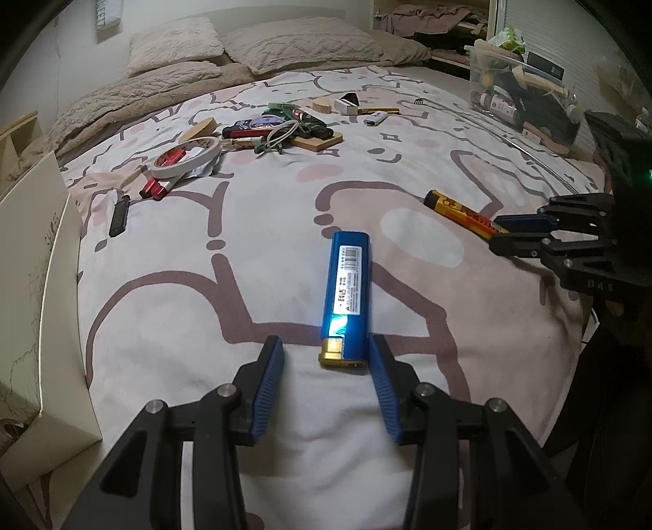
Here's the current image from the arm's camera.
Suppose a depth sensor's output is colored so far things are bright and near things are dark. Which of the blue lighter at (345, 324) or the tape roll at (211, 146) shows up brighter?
The tape roll.
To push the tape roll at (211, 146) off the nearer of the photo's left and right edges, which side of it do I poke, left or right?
Right.
